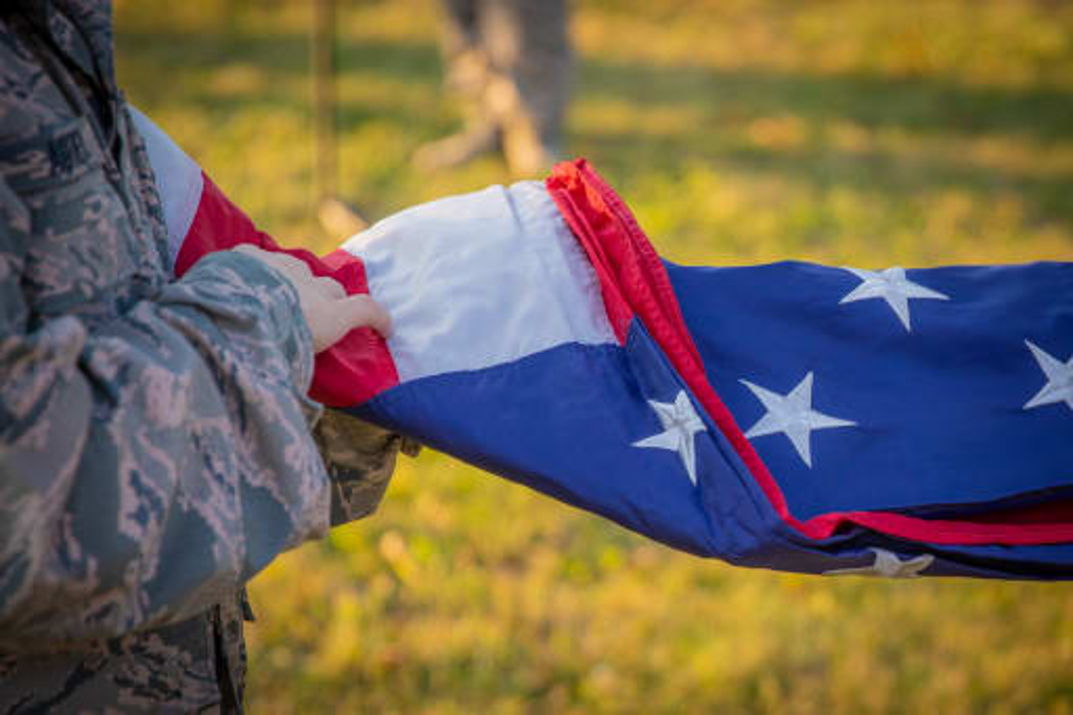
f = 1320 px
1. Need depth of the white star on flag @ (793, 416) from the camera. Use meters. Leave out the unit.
0.739
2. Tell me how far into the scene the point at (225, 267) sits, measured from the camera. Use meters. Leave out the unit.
0.631
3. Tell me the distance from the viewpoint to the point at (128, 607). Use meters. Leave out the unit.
0.572
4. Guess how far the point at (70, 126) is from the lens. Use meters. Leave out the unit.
0.592
